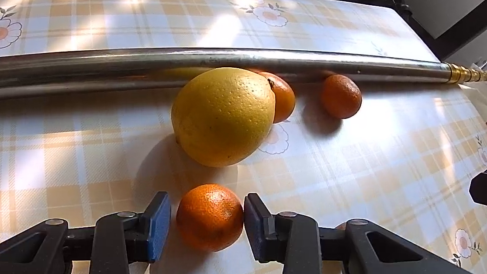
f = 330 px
Would a camera move just long enough to touch the brown fruit at (340, 98) be too short to touch the green-yellow fruit at (224, 109)?
no
If you number the objects in this photo along a horizontal line so that the green-yellow fruit at (224, 109) gets a larger number than the brown fruit at (340, 98), do you start counting from the right or left?
right
Sorting the long metal rod at (136, 68) and the brown fruit at (340, 98) by pixel x in descending order, which comes first, the brown fruit at (340, 98) or the long metal rod at (136, 68)?
the brown fruit
Shifting the green-yellow fruit at (224, 109) which way, left or right in the camera view, would widen the horizontal gap between it and the long metal rod at (136, 68)?
right
Suppose someone stood far beyond both objects, looking straight back toward the camera. Which would be farther from them, the brown fruit at (340, 98) or the green-yellow fruit at (224, 109)?
the green-yellow fruit
